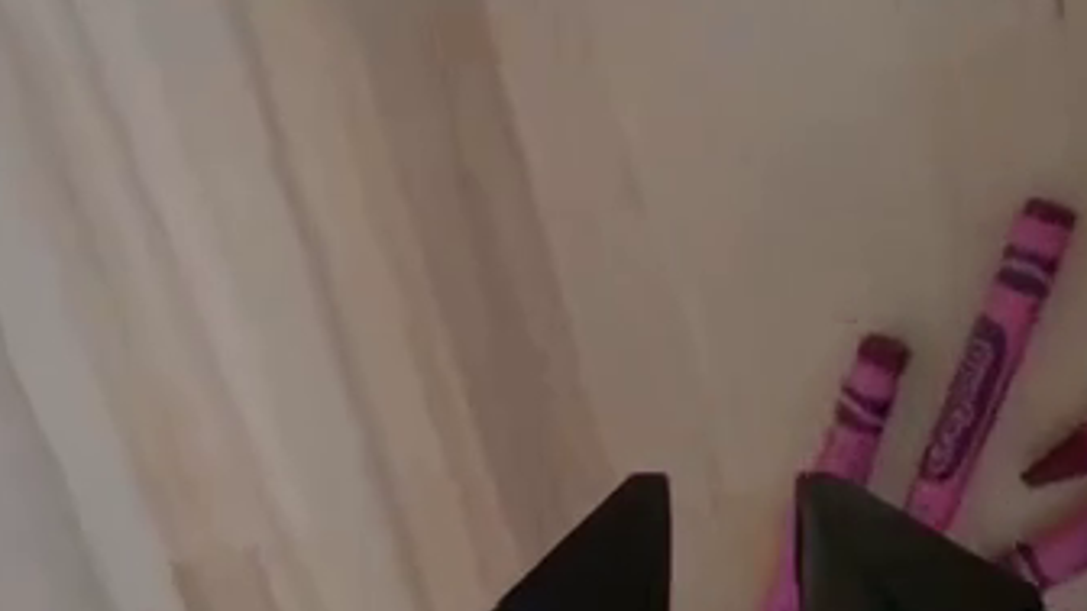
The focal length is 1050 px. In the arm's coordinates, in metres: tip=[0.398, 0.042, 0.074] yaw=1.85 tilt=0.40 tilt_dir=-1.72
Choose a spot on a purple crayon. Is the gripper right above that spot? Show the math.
Purple crayon: pixel (868, 386)
Spot straight below the gripper: (870, 387)
Error right in the picture ≈ 0.000 m
Error up in the picture ≈ 0.001 m
Picture right, in the arm's axes = (cos(yaw), sin(yaw)) = (cos(1.85), sin(1.85)) = (-0.276, 0.961)
Picture up, in the arm's axes = (-sin(yaw), cos(yaw)) = (-0.961, -0.276)
Move = error right × picture right + error up × picture up = 0.000 × (-0.276, 0.961) + 0.001 × (-0.961, -0.276) = (-0.001, 0.000) m
Target = tip + move = (0.398, 0.042) + (-0.001, 0.000) = (0.397, 0.042) m
Distance to move = √((-0.001)² + 0.000²) = 0.001 m
Lined up (within 0.02 m)? 0.001 < 0.02, so yes
